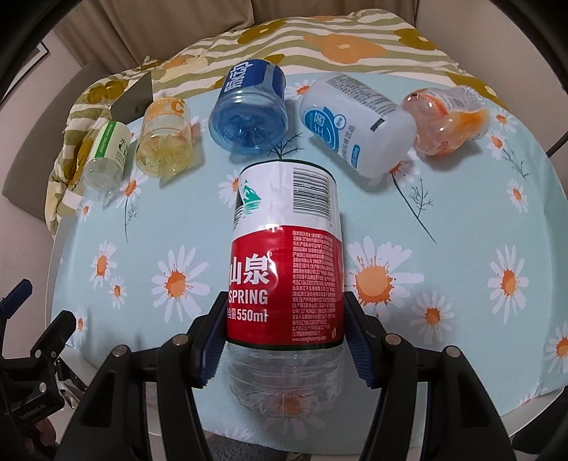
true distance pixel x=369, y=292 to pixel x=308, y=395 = 0.079 m
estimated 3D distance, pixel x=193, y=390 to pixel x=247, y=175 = 0.163 m
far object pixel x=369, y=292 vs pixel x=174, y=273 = pixel x=174, y=273
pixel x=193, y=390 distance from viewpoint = 0.133 m
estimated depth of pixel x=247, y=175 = 0.108 m
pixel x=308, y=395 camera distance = 0.082 m
